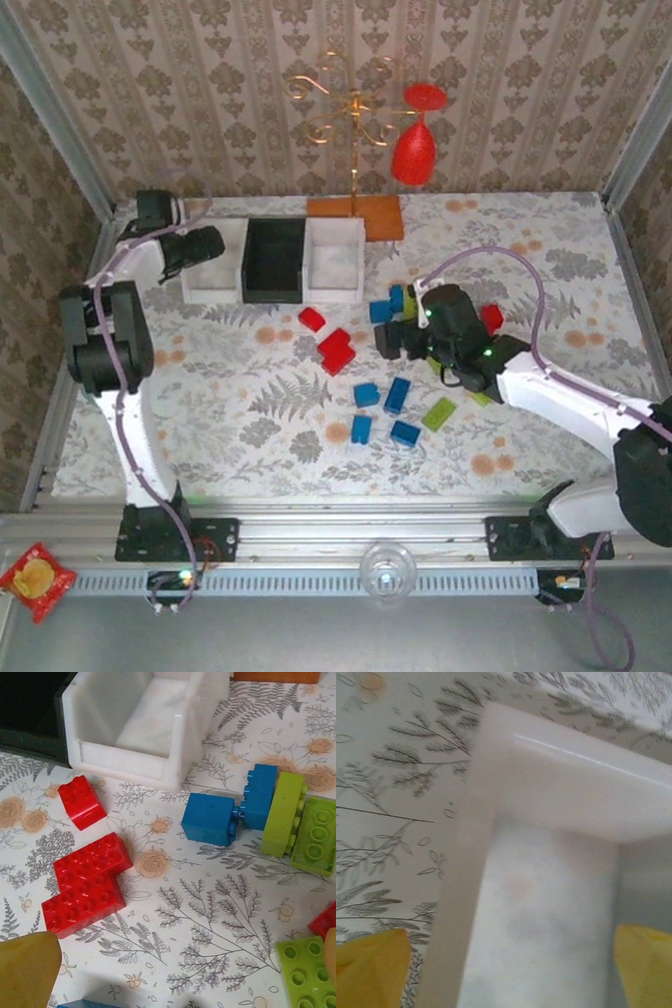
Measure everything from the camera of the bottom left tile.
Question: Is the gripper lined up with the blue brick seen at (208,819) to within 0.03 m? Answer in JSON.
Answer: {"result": true}

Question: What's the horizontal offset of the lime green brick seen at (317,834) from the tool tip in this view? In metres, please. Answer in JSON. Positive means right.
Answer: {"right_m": 0.105}

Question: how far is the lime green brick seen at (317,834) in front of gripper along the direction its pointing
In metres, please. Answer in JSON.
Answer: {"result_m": 0.132}

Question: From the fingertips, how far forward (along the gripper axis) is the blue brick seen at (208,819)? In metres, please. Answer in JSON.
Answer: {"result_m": 0.139}

